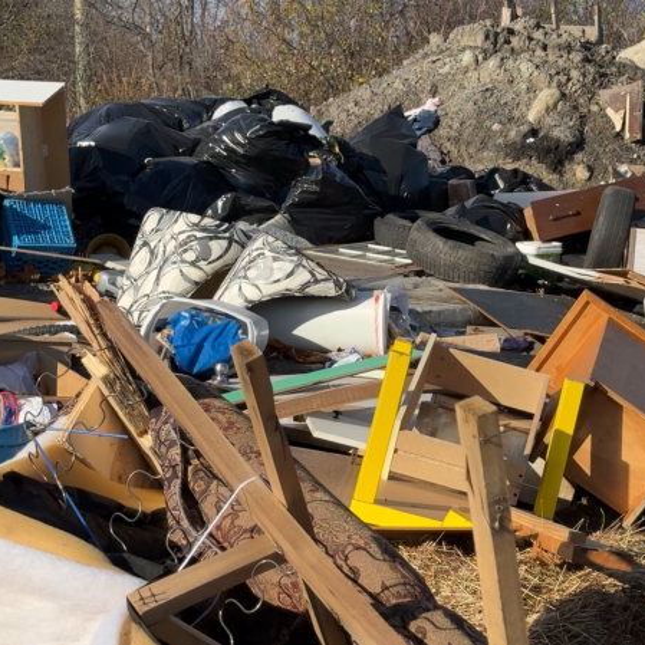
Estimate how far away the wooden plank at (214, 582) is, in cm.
203.3
